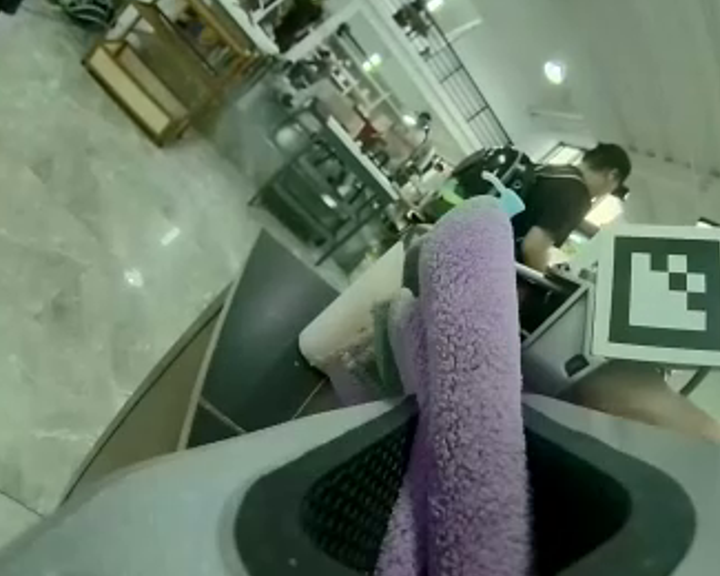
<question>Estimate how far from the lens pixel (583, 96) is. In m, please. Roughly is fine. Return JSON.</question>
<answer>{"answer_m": 2.38}</answer>
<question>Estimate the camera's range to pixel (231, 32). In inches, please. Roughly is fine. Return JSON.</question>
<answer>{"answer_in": 62}</answer>
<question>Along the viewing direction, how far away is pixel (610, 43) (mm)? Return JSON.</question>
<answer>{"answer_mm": 1751}</answer>
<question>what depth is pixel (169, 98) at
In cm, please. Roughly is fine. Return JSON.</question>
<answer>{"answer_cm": 176}</answer>
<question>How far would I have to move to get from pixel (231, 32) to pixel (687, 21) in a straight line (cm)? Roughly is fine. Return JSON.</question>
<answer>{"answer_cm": 278}</answer>
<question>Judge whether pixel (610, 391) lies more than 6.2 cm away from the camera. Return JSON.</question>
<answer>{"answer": true}</answer>
